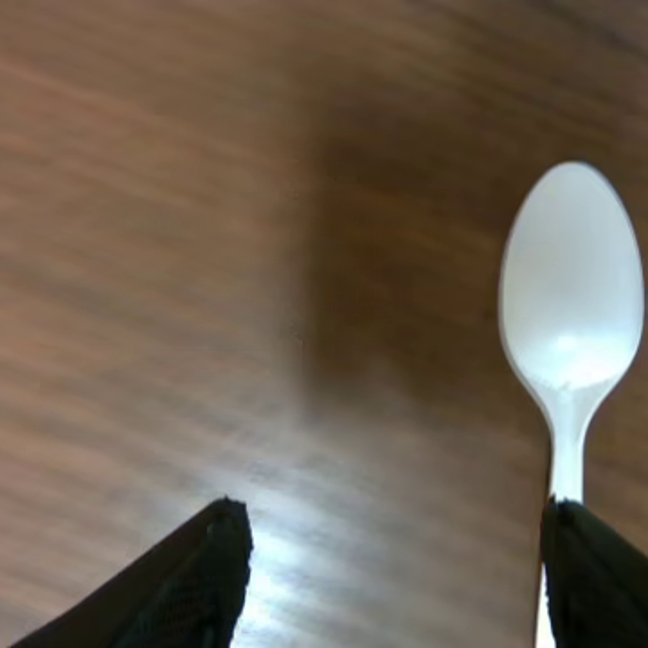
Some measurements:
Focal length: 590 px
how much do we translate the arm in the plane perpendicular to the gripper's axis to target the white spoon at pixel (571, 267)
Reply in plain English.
In the plane at right angles to the fingers, the tool must move to align with the white spoon by 1.9 in right and 0.8 in up.
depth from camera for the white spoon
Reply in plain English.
The camera's distance to the white spoon comes out to 5.9 in.
